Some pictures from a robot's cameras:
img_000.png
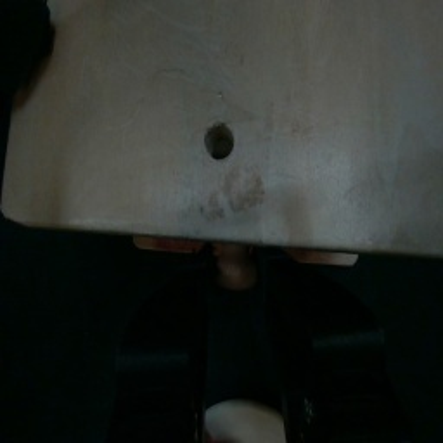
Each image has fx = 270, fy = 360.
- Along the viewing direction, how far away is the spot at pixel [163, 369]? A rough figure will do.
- Its depth is about 7 centimetres.
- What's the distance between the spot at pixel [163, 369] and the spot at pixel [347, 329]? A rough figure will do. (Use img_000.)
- Around 5 centimetres.
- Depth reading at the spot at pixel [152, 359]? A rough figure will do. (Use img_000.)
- Close to 7 centimetres.
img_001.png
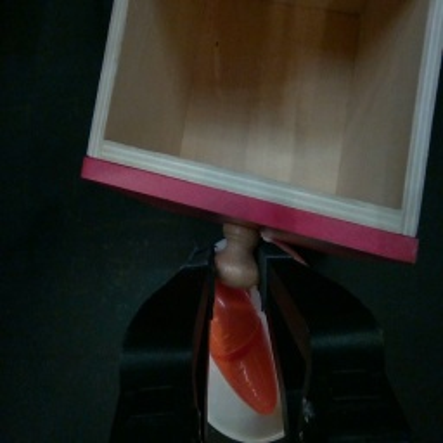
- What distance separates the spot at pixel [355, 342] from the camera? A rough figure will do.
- 7 centimetres or so.
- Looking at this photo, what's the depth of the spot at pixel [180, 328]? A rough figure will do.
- Roughly 8 centimetres from the viewpoint.
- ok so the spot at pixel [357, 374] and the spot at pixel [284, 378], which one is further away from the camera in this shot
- It's the spot at pixel [284, 378].
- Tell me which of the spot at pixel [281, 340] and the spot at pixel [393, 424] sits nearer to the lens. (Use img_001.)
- Looks like the spot at pixel [393, 424].
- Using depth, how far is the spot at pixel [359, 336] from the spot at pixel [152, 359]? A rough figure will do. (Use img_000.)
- Best guess: 5 centimetres.
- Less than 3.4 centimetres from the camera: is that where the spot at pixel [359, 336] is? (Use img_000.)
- No.
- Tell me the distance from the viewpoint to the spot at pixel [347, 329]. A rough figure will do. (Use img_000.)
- The spot at pixel [347, 329] sits about 7 centimetres away.
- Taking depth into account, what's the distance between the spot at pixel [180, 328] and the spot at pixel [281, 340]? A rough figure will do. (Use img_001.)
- Roughly 5 centimetres in a straight line.
